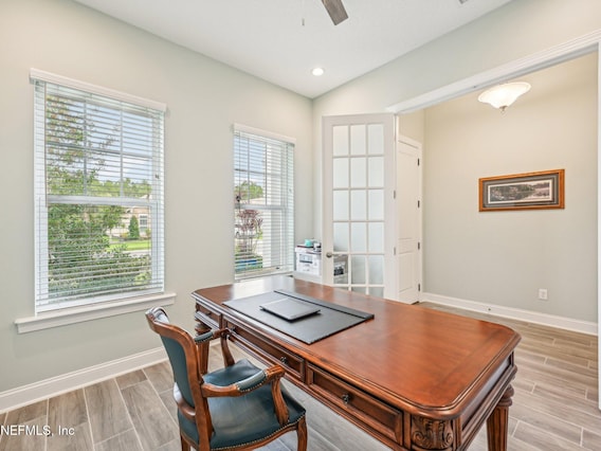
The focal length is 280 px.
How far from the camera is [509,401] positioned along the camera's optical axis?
3.81 ft

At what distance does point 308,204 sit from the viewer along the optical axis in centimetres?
395

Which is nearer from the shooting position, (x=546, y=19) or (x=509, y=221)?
(x=546, y=19)

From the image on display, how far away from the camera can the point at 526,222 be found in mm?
3596

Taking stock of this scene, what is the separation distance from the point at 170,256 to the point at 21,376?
128cm

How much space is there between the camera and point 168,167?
267 centimetres

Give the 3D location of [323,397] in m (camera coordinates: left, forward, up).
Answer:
(-0.08, 0.99, -0.60)

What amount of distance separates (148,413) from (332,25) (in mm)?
3346

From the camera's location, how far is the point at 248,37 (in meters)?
2.65

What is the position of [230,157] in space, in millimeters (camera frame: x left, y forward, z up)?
(774, 3096, 748)

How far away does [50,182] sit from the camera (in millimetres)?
2090

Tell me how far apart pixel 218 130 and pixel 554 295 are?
4296 mm

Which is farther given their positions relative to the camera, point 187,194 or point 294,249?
point 294,249

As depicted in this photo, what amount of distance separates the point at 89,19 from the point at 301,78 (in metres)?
2.07

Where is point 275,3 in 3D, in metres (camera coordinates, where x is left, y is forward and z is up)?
(0.20, 2.24, 1.75)

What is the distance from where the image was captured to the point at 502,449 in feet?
3.90

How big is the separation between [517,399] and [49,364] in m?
3.42

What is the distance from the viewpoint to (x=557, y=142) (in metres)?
3.38

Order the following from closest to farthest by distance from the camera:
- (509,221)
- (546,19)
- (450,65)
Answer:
(546,19)
(450,65)
(509,221)

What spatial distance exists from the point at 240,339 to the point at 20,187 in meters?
1.95

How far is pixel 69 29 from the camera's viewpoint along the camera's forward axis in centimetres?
215

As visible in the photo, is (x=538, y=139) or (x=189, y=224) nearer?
(x=189, y=224)

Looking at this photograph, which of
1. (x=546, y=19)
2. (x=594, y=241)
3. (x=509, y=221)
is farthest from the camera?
(x=509, y=221)
